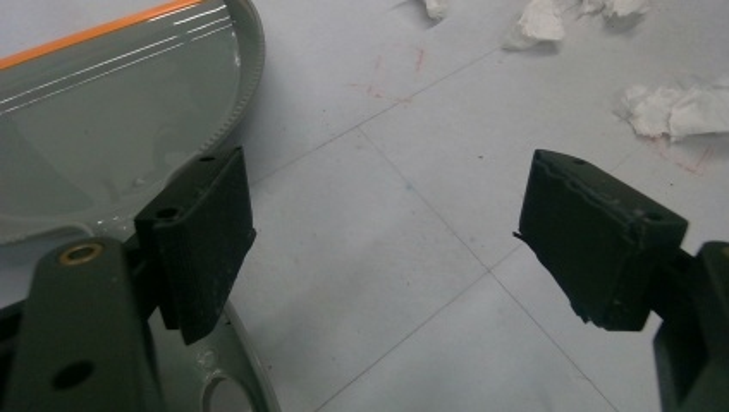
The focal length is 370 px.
depth from camera for point column 171, row 376
(in mm) A rough figure will do. -> 114 mm
In this image, which is closer: point column 520, row 337 or point column 676, row 193? -> Point column 520, row 337
Does point column 447, row 98 fall at a range of less than 400 mm from the camera? -> Yes
depth of point column 14, row 217
(in mm) A rough figure will do. -> 158 mm
point column 275, row 78 further from lens than point column 339, row 177 -> Yes
